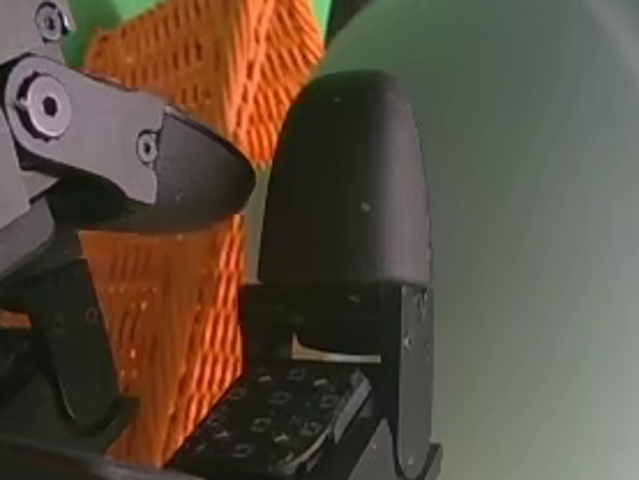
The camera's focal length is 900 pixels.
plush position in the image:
not found
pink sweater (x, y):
not found
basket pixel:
(201, 285)
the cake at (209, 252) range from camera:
not in view
